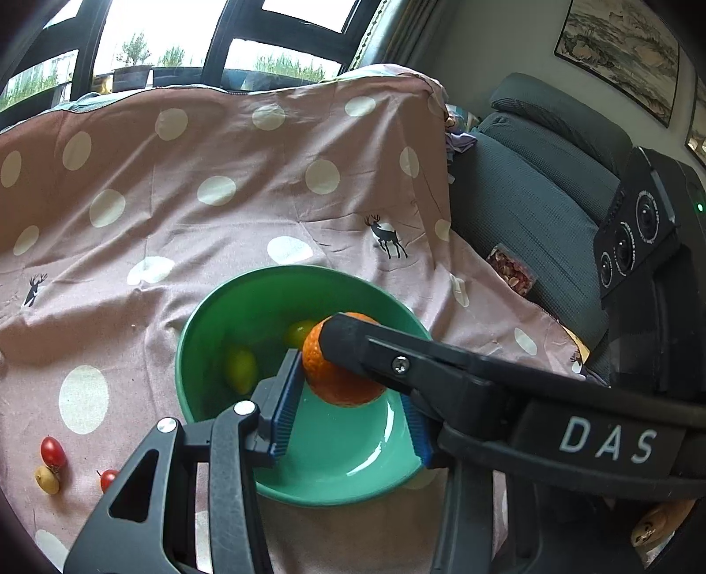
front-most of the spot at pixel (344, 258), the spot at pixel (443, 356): the spot at pixel (443, 356)
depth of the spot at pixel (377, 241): 19 inches
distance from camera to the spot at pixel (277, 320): 10 inches
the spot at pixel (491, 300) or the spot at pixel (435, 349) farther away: the spot at pixel (491, 300)
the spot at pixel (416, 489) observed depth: 7 inches
